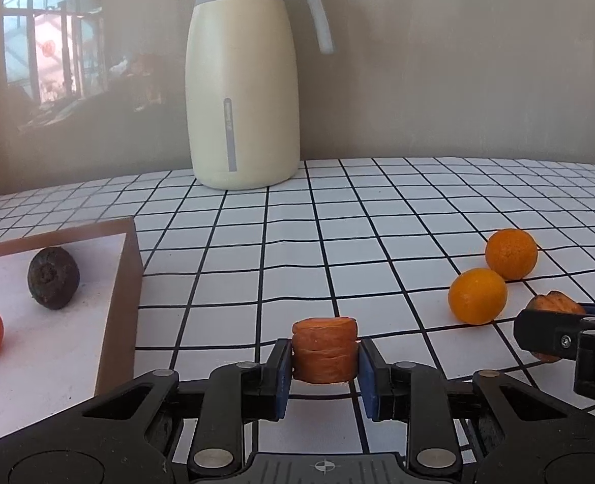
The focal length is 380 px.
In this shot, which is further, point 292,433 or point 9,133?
point 9,133

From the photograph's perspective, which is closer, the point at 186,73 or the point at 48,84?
the point at 186,73

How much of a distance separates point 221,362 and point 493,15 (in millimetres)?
588

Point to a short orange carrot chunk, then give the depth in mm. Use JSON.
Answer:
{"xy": [324, 346], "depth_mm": 132}

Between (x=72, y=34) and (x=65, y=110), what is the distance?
122 mm

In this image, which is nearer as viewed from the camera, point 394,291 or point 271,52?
point 394,291

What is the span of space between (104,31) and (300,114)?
330mm

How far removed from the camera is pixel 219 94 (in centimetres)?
37.3

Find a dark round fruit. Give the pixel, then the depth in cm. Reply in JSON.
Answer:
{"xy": [54, 278], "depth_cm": 22.5}

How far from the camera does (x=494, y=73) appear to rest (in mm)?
489

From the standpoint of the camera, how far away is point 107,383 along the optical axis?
131 millimetres

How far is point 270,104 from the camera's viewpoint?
0.39 metres

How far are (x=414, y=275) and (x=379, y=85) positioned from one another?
349mm

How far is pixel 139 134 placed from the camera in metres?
0.52

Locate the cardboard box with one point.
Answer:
(131, 272)

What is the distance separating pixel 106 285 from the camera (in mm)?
255

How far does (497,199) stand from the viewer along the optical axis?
380 millimetres

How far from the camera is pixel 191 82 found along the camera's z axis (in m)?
0.38

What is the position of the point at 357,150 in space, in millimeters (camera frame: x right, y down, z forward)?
(87, -134, 543)

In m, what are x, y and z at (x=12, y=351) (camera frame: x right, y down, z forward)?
(-0.189, 0.069, 0.190)
